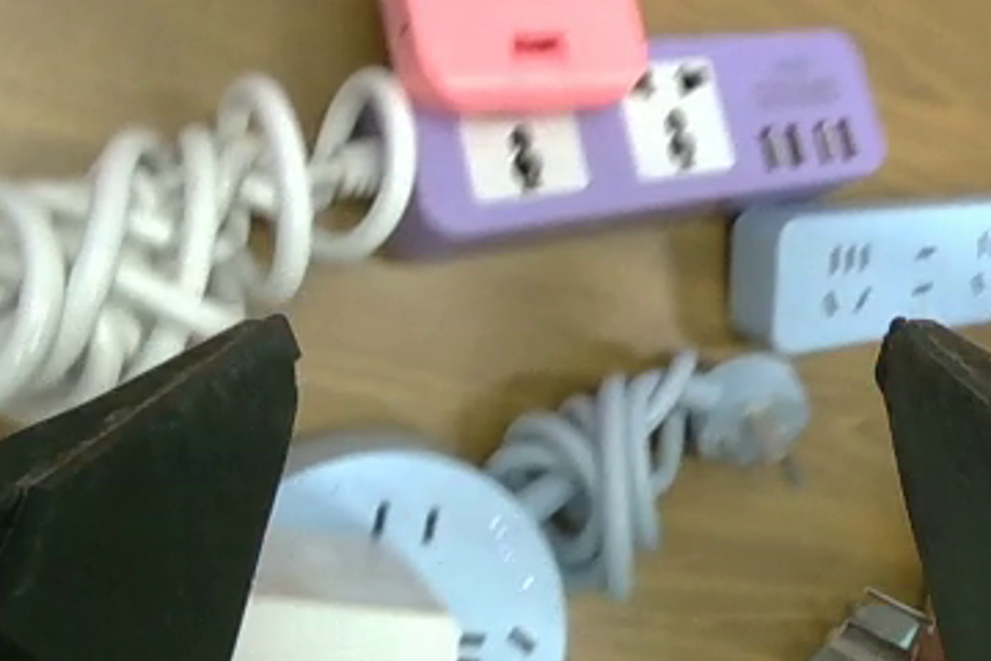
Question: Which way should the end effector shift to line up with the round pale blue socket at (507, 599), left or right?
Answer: The answer is left.

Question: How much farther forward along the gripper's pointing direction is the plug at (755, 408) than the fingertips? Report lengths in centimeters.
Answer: 8.0 centimeters in the pointing direction.

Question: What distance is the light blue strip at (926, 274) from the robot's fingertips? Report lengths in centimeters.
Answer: Distance is 24.0 centimeters.

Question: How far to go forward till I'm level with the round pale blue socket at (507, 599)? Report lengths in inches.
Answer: 0.6 inches more.

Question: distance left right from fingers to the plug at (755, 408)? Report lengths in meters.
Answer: Roughly 0.043 meters to the right.

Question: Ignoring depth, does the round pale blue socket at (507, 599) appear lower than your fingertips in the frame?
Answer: Yes.

